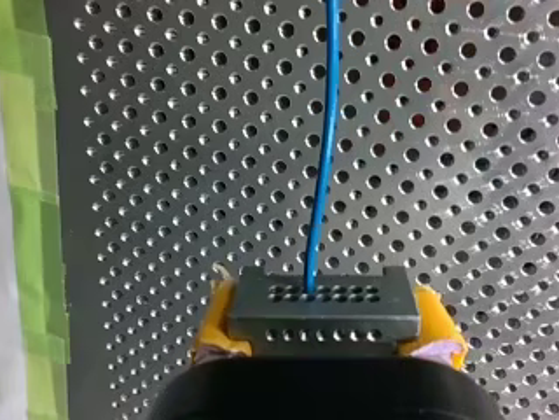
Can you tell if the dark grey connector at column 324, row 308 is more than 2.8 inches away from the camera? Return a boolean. true
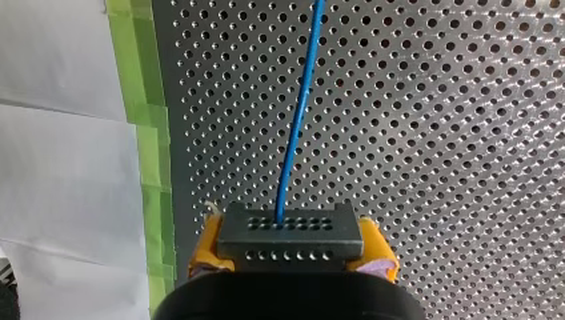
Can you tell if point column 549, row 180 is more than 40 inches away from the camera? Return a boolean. false
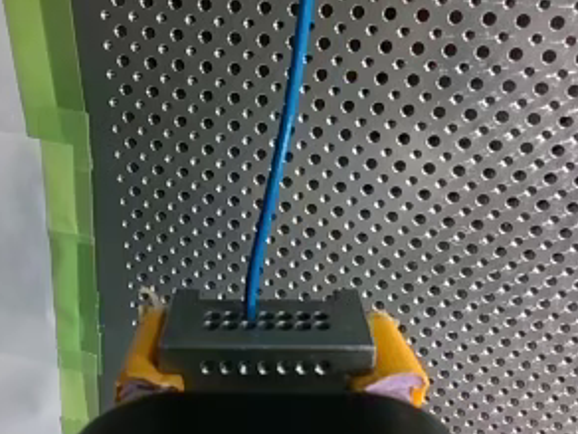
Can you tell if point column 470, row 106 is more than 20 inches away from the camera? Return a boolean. false
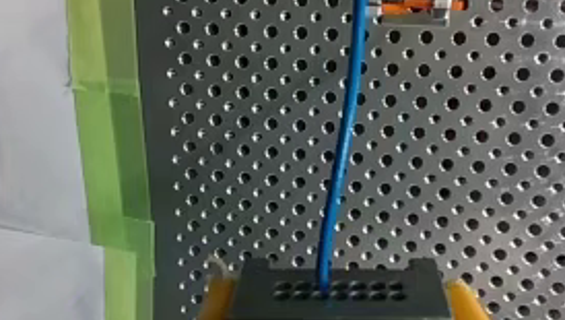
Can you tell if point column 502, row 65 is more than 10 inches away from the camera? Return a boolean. true
